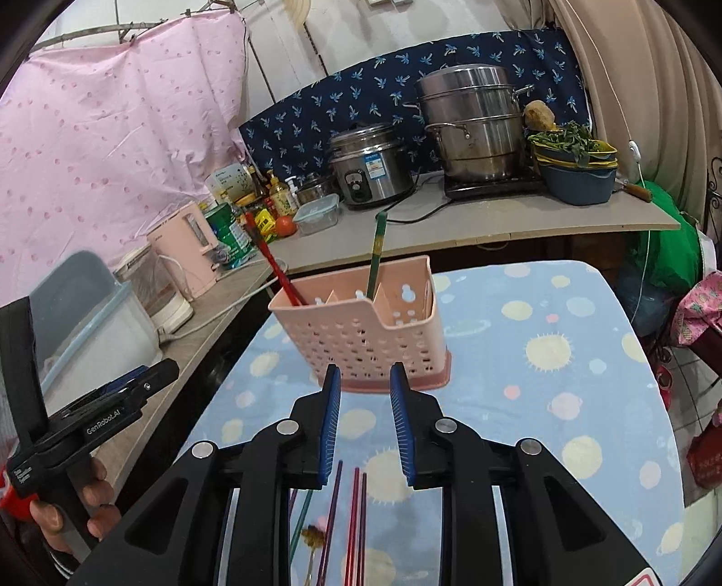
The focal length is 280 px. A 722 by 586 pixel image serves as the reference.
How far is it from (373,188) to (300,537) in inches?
33.47

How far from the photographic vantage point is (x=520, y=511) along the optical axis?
4.5 centimetres

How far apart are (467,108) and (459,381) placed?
61.8cm

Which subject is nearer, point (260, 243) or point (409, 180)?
point (260, 243)

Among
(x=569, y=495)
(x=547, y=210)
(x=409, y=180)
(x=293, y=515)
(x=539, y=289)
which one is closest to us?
(x=569, y=495)

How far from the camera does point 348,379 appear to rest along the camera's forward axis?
35.2cm

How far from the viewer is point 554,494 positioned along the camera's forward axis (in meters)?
0.045

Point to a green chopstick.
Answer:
[375, 260]

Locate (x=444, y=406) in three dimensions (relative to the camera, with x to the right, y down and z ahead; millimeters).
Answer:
(94, 128, 291)

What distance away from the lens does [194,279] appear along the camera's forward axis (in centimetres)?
69.4

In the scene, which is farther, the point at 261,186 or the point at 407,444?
the point at 261,186

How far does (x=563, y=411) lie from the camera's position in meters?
0.220

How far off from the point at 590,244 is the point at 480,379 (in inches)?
21.58

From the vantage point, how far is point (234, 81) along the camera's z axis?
0.916m

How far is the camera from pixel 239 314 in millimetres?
676

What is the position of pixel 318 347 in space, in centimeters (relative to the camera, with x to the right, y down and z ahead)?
(-5.2, 6.6, 33.3)

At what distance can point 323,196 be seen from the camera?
1.040 m

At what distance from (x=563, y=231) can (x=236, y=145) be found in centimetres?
129.8
